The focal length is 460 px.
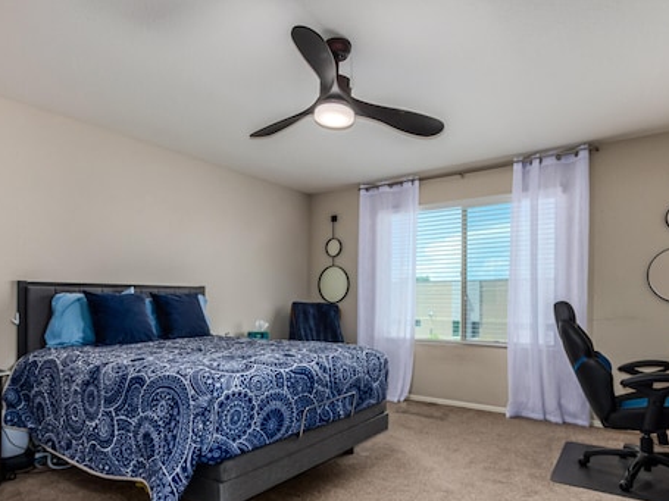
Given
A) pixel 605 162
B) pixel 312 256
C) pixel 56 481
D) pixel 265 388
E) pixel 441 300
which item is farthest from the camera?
pixel 312 256

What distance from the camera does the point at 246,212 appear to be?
5.28 m

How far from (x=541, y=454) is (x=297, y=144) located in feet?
10.6

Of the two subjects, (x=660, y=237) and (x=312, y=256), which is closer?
(x=660, y=237)

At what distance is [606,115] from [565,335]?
69.6 inches

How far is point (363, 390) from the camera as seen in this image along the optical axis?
10.1 ft

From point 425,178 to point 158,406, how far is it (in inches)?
157

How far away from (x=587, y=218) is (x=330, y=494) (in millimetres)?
3211

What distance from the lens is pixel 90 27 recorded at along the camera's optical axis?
2455 millimetres

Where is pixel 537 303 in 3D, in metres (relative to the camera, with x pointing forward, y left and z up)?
(4.35, -1.91, -0.50)

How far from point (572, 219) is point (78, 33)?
4.03 m

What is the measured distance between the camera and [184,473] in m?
2.00

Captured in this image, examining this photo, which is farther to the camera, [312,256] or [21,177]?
[312,256]

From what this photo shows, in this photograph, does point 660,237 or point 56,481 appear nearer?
point 56,481

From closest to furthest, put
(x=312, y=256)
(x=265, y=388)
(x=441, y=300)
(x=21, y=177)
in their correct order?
(x=265, y=388), (x=21, y=177), (x=441, y=300), (x=312, y=256)

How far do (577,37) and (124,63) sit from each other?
2.58 metres

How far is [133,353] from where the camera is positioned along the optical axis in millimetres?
2823

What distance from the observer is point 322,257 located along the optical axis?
609 cm

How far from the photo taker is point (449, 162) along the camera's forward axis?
480 cm

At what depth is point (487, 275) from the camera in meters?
4.93

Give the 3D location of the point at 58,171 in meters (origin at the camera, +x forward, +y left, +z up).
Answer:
(3.62, 2.15, 0.61)

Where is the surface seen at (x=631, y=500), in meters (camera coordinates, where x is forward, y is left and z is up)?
(2.61, -1.70, -1.43)

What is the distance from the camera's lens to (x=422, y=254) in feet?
17.6
